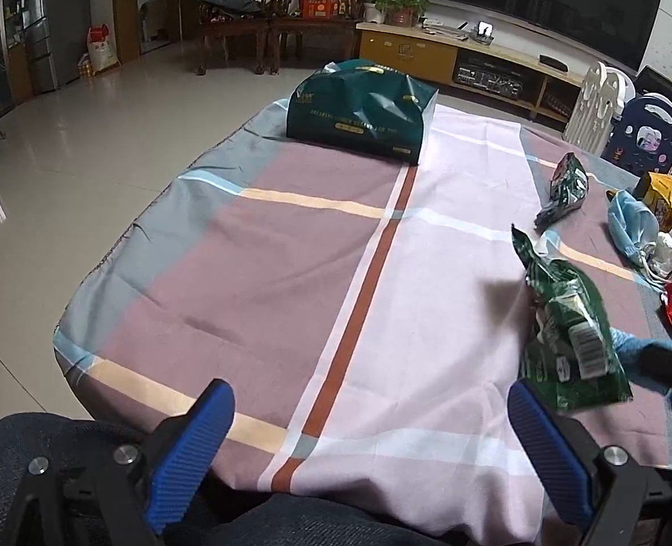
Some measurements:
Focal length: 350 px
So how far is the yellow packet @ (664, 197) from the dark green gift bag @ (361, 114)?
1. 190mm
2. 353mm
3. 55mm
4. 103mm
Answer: 2
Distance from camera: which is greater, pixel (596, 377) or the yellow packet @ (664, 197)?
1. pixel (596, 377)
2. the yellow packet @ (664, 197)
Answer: 2
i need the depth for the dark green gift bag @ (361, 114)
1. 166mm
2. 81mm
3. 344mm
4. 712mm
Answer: 3
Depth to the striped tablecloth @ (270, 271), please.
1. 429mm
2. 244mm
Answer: 2
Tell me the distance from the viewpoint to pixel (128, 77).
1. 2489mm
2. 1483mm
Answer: 1
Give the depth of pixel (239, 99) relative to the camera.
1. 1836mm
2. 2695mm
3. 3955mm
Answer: 1
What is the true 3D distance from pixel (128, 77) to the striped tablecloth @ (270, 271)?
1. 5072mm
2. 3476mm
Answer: 2
